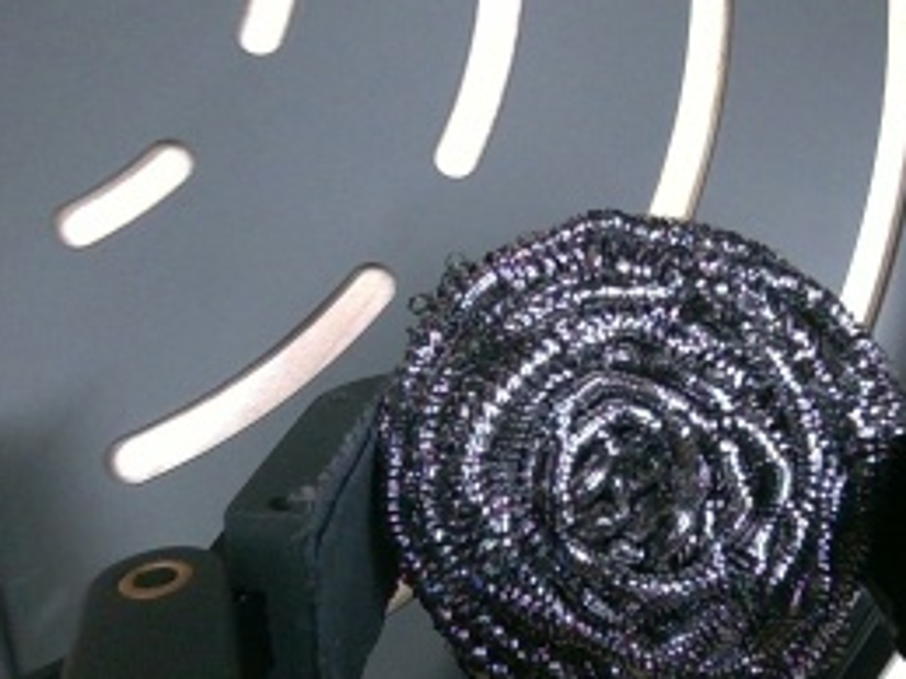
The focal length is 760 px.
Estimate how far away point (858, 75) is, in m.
0.150
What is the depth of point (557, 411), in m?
0.078
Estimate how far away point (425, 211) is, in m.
0.138
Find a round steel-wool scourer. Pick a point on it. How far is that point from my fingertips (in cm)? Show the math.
Where the fingertips would meet: pixel (617, 432), depth ≈ 11.4 cm
Round steel-wool scourer: pixel (641, 407), depth ≈ 7.8 cm
Ahead = object depth − fingertip depth = 7.8 − 11.4 = -3.6 cm
Right of the fingertips ≈ 0.0 cm
Down from the fingertips ≈ -0.5 cm
Distance = √(ahead² + right² + down²) = √((-3.6)² + 0.0² + (-0.5)²) = 3.6 cm
